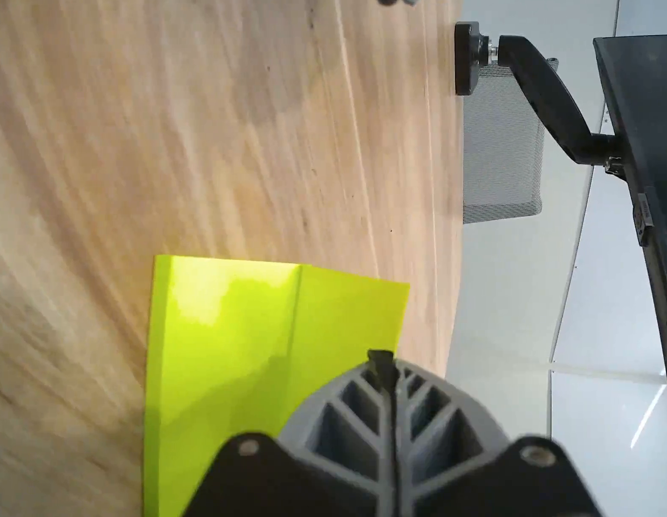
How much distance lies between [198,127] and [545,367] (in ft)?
10.127

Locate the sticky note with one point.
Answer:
(346, 318)

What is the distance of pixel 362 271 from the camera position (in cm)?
25.1

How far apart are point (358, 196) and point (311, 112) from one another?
0.233 feet

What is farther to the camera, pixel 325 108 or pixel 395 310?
pixel 325 108

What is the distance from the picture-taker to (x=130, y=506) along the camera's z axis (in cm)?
10.0

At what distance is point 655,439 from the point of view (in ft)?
7.302

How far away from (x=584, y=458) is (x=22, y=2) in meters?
3.048

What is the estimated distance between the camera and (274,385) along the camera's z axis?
146 mm

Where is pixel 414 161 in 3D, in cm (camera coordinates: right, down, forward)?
(7.0, -8.7, 35.7)

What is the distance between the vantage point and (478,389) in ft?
8.701

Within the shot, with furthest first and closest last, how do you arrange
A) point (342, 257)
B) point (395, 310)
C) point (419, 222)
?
point (419, 222), point (342, 257), point (395, 310)

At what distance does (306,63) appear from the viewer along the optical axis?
0.163m

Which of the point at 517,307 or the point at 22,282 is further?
the point at 517,307

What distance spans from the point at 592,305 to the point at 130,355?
105.16 inches

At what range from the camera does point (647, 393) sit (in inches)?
93.60

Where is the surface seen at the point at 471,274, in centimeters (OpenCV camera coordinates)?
(82.6, 9.4, 243.7)

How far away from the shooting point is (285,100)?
0.152m
